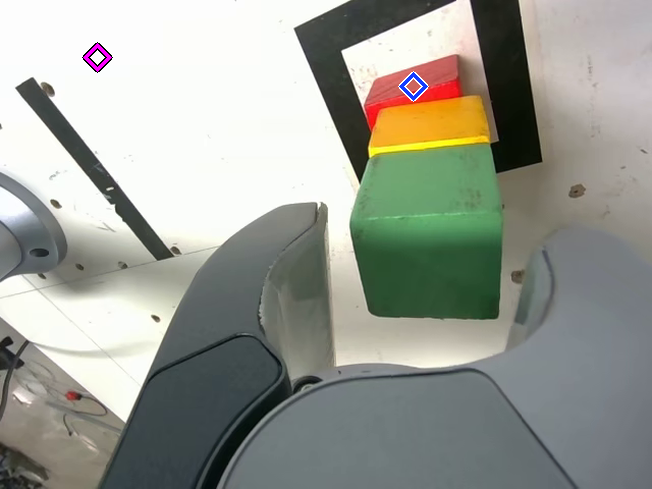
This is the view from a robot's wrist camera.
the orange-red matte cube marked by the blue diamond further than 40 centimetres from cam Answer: No
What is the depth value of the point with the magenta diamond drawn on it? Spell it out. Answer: Twenty-three centimetres
